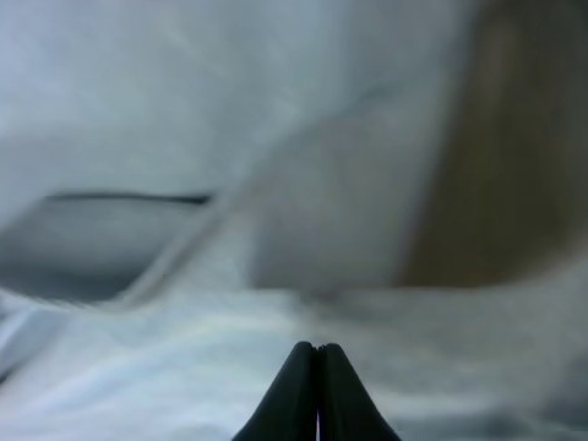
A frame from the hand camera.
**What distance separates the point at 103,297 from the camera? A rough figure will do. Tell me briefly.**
14 cm from the camera.

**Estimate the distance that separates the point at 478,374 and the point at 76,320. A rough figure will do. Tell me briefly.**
Just about 14 cm.

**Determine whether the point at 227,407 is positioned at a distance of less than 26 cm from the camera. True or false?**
True.

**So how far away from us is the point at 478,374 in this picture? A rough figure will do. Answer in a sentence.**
That's 11 cm.

